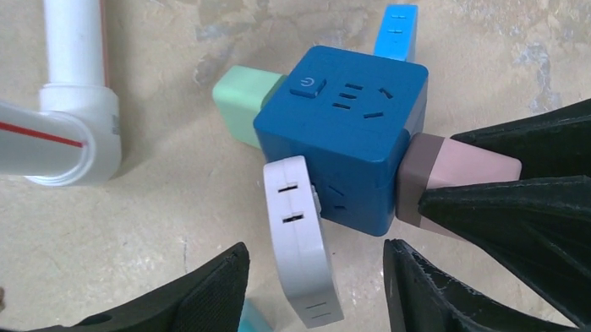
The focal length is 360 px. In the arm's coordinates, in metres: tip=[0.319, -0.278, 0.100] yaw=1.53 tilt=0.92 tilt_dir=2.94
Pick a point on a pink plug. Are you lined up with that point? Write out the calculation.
Pink plug: pixel (443, 163)
Where the gripper would land, going straight down: (320, 245)
Error right in the picture ≈ 0.045 m
Error up in the picture ≈ 0.033 m
Picture right, in the arm's axes = (cos(yaw), sin(yaw)) = (cos(1.53), sin(1.53)) = (0.041, 0.999)
Picture up, in the arm's axes = (-sin(yaw), cos(yaw)) = (-0.999, 0.041)
Move = error right * picture right + error up * picture up = 0.045 * (0.041, 0.999) + 0.033 * (-0.999, 0.041) = (-0.031, 0.046) m
New position = tip + move = (0.319, -0.278) + (-0.031, 0.046) = (0.288, -0.232) m
Distance to move = sqrt((-0.031)^2 + 0.046^2) = 0.055 m
Lined up (within 0.02 m)? 0.055 >= 0.02, so no
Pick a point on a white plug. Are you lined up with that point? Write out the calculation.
White plug: pixel (291, 195)
Where the gripper would land, going straight down: (320, 245)
Error right in the picture ≈ -0.014 m
Error up in the picture ≈ 0.018 m
Picture right, in the arm's axes = (cos(yaw), sin(yaw)) = (cos(1.53), sin(1.53)) = (0.041, 0.999)
Picture up, in the arm's axes = (-sin(yaw), cos(yaw)) = (-0.999, 0.041)
Move = error right * picture right + error up * picture up = -0.014 * (0.041, 0.999) + 0.018 * (-0.999, 0.041) = (-0.019, -0.013) m
New position = tip + move = (0.319, -0.278) + (-0.019, -0.013) = (0.300, -0.291) m
Distance to move = sqrt((-0.019)^2 + (-0.013)^2) = 0.023 m
Lined up (within 0.02 m)? 0.023 >= 0.02, so no
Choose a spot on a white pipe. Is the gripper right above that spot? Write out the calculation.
White pipe: pixel (30, 144)
Where the gripper would land, going straight down: (320, 245)
Error right in the picture ≈ -0.101 m
Error up in the picture ≈ 0.035 m
Picture right, in the arm's axes = (cos(yaw), sin(yaw)) = (cos(1.53), sin(1.53)) = (0.041, 0.999)
Picture up, in the arm's axes = (-sin(yaw), cos(yaw)) = (-0.999, 0.041)
Move = error right * picture right + error up * picture up = -0.101 * (0.041, 0.999) + 0.035 * (-0.999, 0.041) = (-0.039, -0.099) m
New position = tip + move = (0.319, -0.278) + (-0.039, -0.099) = (0.280, -0.377) m
Distance to move = sqrt((-0.039)^2 + (-0.099)^2) = 0.106 m
Lined up (within 0.02 m)? 0.106 >= 0.02, so no
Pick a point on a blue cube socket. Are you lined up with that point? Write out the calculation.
Blue cube socket: pixel (341, 117)
Where the gripper would land, going straight down: (320, 245)
Error right in the picture ≈ 0.006 m
Error up in the picture ≈ 0.050 m
Picture right, in the arm's axes = (cos(yaw), sin(yaw)) = (cos(1.53), sin(1.53)) = (0.041, 0.999)
Picture up, in the arm's axes = (-sin(yaw), cos(yaw)) = (-0.999, 0.041)
Move = error right * picture right + error up * picture up = 0.006 * (0.041, 0.999) + 0.050 * (-0.999, 0.041) = (-0.050, 0.008) m
New position = tip + move = (0.319, -0.278) + (-0.050, 0.008) = (0.269, -0.270) m
Distance to move = sqrt((-0.050)^2 + 0.008^2) = 0.051 m
Lined up (within 0.02 m)? 0.051 >= 0.02, so no
